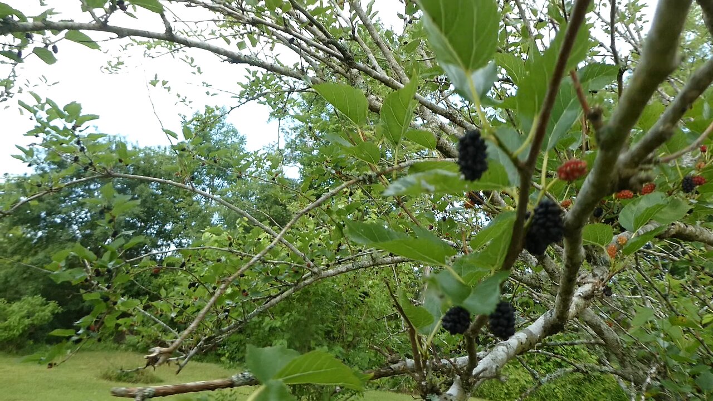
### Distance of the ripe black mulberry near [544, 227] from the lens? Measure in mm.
229 mm or so.

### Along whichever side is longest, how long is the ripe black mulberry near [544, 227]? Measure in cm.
Estimated 2.8 cm.

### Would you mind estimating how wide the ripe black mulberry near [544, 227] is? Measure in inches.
Approximately 0.7 in.

